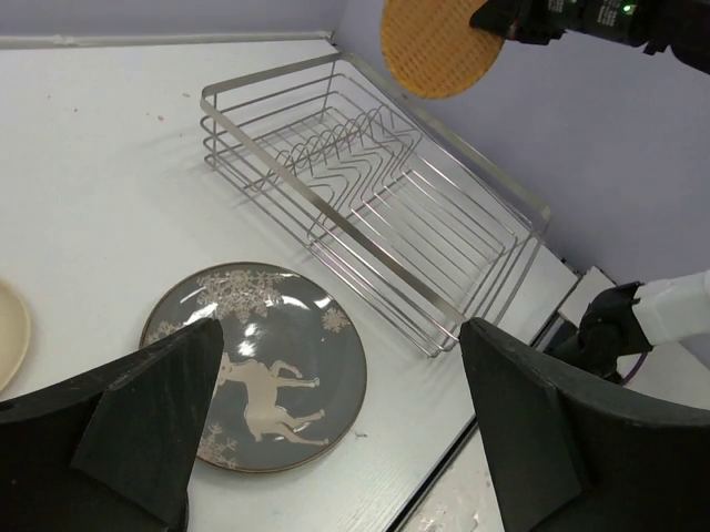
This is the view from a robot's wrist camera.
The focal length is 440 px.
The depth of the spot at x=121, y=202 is 0.466 meters.
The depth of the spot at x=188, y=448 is 0.118 meters.
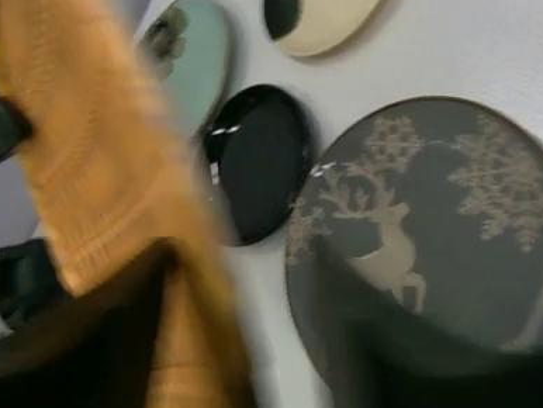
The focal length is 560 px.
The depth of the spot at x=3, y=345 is 0.078 meters.
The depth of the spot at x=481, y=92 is 0.370 meters.
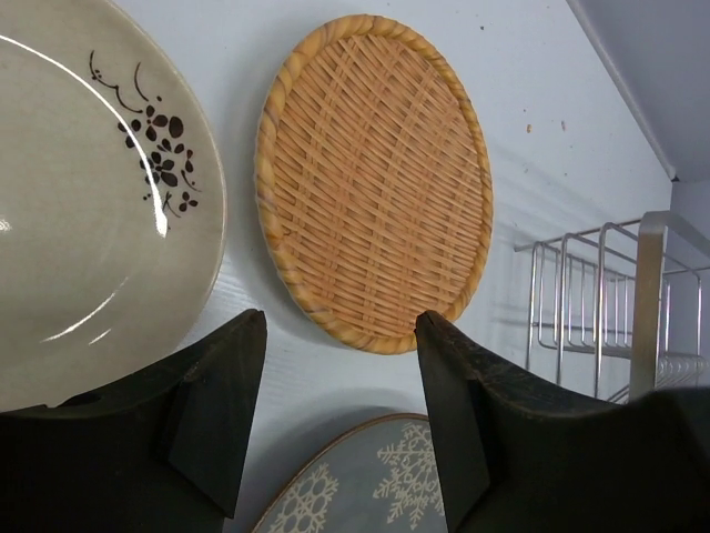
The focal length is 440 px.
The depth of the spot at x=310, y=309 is 0.193 meters.
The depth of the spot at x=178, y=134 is 0.165 meters.
